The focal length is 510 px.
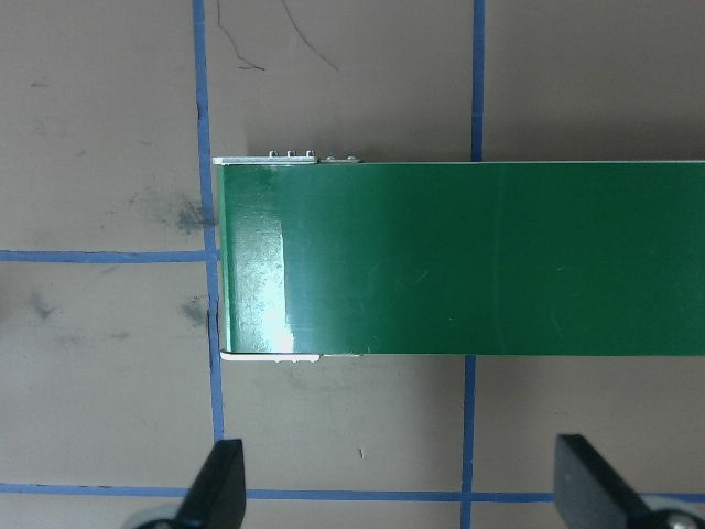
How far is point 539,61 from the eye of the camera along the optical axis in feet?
1.44

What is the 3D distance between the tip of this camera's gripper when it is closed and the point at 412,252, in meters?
0.25

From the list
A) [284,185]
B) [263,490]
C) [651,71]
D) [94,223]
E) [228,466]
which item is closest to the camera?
[228,466]

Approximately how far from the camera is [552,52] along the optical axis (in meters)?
0.44

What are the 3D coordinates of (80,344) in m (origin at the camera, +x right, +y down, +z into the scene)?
(-0.266, 0.078, 0.490)

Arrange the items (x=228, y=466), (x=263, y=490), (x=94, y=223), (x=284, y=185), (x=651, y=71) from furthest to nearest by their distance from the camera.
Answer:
(x=263, y=490), (x=94, y=223), (x=651, y=71), (x=284, y=185), (x=228, y=466)

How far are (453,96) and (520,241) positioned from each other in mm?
146

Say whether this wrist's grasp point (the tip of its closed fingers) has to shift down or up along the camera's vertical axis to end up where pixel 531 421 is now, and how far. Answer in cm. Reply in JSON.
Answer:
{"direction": "down", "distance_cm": 9.1}

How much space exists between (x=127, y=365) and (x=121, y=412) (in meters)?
0.05

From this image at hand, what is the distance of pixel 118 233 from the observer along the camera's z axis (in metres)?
0.47

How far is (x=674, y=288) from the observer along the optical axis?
39.2 centimetres

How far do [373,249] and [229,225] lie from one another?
0.11m

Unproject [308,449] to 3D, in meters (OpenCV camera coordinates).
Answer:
(-0.047, 0.180, 0.496)

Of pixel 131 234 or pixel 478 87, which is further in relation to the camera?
pixel 131 234

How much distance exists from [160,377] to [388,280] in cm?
25.3

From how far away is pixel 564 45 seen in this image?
1.428 ft

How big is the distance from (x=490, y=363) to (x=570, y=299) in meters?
0.11

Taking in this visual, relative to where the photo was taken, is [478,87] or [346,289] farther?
[478,87]

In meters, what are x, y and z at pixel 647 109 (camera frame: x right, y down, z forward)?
(0.251, -0.133, 0.440)

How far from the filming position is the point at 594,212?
0.39 meters

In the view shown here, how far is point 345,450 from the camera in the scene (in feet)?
1.62

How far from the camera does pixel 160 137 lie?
459mm

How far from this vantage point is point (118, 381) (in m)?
0.49

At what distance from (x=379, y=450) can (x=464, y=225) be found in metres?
0.24

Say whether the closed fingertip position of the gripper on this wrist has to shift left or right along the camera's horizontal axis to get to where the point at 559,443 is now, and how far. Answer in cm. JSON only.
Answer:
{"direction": "right", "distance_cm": 4.5}

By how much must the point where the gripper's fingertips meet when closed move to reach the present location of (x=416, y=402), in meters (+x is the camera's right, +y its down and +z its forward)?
(0.045, 0.074, 0.324)

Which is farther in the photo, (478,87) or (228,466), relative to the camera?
(478,87)
